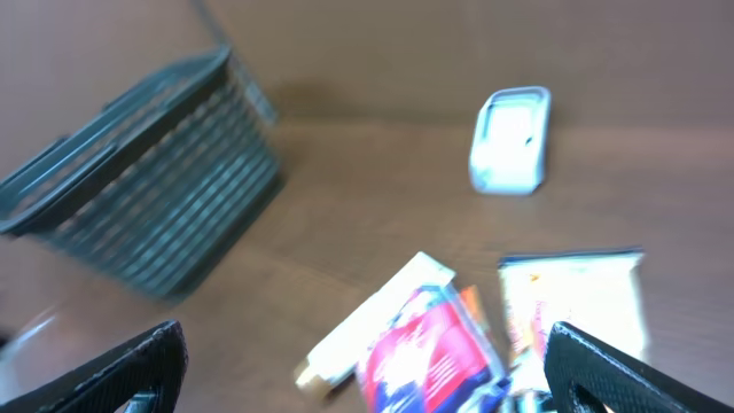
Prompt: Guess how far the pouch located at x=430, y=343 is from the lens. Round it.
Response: 14 inches

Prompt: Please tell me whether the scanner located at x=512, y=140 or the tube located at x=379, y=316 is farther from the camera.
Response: The scanner

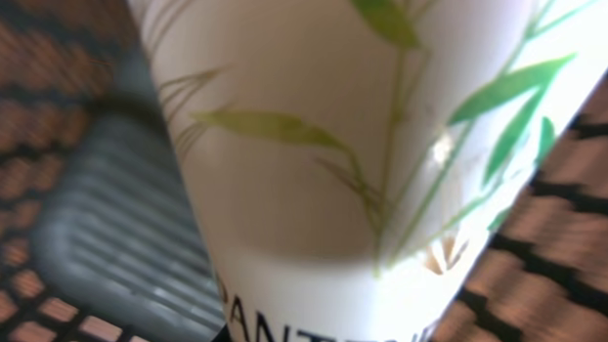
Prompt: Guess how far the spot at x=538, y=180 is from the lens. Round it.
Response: 7 inches

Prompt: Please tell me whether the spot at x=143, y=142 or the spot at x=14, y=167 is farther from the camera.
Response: The spot at x=143, y=142

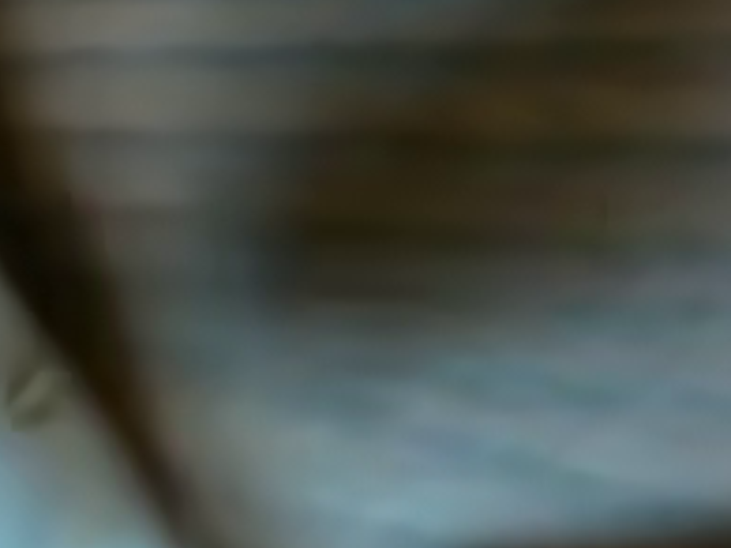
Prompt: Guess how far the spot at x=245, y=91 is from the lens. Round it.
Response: 4 inches

